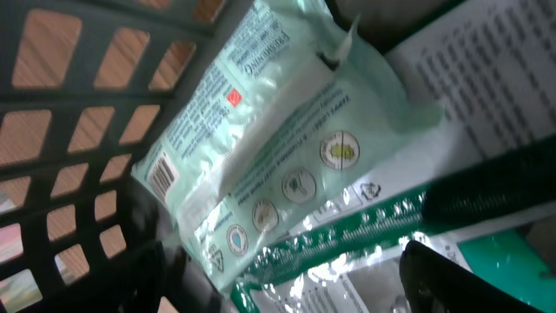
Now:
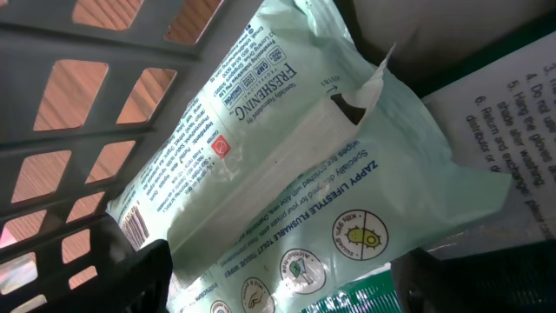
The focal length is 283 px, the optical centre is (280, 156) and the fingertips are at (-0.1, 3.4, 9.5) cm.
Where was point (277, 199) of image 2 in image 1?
[278, 132]
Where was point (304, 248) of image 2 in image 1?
[300, 166]
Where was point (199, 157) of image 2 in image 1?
[217, 107]
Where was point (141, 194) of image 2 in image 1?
[167, 146]
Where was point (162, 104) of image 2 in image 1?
[183, 73]
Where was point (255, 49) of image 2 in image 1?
[259, 22]
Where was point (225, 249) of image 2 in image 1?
[238, 181]
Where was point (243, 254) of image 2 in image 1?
[252, 183]
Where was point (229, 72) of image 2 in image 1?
[239, 40]
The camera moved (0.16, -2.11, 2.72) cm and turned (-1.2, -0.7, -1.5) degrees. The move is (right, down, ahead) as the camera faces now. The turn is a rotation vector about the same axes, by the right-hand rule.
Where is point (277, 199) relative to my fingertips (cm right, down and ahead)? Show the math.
Same point in image 1: (278, 132)
Lens distortion: small
Corrected for the turn = (278, 132) rotated by (1.2, 0.7, 1.5) degrees = (282, 126)
Parallax in y = 126 - 199 = -73 px
Pixels from centre = 126 - 156 = -30 px
Depth = (focal length · move down - pixels from centre · move ahead) / parallax = (283 · (-2.11) - (-30) · 2.72) / (-73) = (-597.13 - (-81.6)) / (-73) = -515.53 / (-73) = 7.1 cm
Right of the camera = (x - centre x) · depth / focal length = (277 - 280) · 7.1 / 283 = -0.1 cm
Down from the camera = (y - centre y) · depth / focal length = (199 - 156) · 7.1 / 283 = 1.1 cm
Offset = (right, down, depth) - fingertips = (-0.1, 1.1, 7.1) - (-0.1, 3.4, 9.5) = (0.0, -2.3, -2.4) cm
If I closed now, would that point be between the fingertips? no
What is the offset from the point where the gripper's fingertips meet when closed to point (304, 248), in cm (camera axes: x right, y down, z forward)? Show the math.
Same point in image 1: (300, 166)
Lens distortion: small
Corrected for the turn = (300, 166) rotated by (1.2, 0.7, 1.5) degrees = (303, 161)
Parallax in y = 161 - 248 = -87 px
Pixels from centre = 161 - 156 = 5 px
Depth = (focal length · move down - pixels from centre · move ahead) / parallax = (283 · (-2.11) - 5 · 2.72) / (-87) = (-597.13 - 13.6) / (-87) = -610.73 / (-87) = 7.0 cm
Right of the camera = (x - centre x) · depth / focal length = (304 - 280) · 7.0 / 283 = 0.6 cm
Down from the camera = (y - centre y) · depth / focal length = (248 - 156) · 7.0 / 283 = 2.3 cm
Offset = (right, down, depth) - fingertips = (0.6, 2.3, 7.0) - (-0.1, 3.4, 9.5) = (0.7, -1.1, -2.5) cm
If I closed now, would that point be between the fingertips? no
